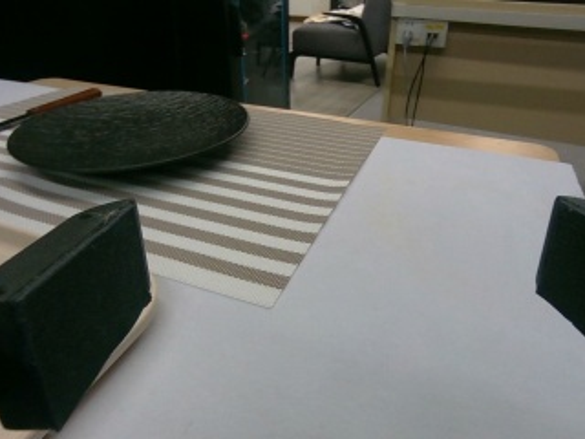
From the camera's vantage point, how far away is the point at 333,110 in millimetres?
2668

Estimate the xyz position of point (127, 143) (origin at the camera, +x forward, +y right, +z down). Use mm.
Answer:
(376, -153, -70)

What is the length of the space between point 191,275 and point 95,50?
1176 mm

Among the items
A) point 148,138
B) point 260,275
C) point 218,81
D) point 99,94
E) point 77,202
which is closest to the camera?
point 260,275

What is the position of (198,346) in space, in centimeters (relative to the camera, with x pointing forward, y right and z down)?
(18.9, -4.4, 6.0)

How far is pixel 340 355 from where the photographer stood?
182 millimetres

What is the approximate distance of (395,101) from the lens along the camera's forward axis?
1455mm

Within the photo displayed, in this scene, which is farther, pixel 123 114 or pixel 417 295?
pixel 123 114

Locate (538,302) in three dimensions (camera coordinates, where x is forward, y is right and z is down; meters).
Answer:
(0.204, 0.131, 0.044)

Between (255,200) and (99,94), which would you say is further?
(99,94)

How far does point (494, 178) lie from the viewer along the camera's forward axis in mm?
326

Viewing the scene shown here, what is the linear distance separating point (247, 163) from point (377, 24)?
2.988 m

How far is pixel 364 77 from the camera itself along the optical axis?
11.289 ft

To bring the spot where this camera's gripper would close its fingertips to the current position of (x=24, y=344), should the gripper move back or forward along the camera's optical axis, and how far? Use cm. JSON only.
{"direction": "back", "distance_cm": 5.4}

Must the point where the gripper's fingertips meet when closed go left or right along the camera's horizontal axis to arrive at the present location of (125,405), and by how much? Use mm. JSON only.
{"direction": "left", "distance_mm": 83}

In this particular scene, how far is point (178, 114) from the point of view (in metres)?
0.428

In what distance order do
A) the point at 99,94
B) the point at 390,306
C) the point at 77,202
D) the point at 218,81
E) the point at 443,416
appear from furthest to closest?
the point at 218,81
the point at 99,94
the point at 77,202
the point at 390,306
the point at 443,416

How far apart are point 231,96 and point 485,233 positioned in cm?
152.2

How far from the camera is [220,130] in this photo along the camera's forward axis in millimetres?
381

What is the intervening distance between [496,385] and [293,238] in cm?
14.1

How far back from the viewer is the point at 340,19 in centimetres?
301.6

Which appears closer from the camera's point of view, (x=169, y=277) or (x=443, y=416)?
(x=443, y=416)

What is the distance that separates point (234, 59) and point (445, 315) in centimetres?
160.2

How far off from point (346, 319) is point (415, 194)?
0.144 metres

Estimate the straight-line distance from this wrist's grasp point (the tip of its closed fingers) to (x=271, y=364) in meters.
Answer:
0.093

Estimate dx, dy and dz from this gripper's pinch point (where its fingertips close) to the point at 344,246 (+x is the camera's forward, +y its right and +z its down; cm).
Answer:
(14.0, 1.8, 1.0)

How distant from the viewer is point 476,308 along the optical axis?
0.203m
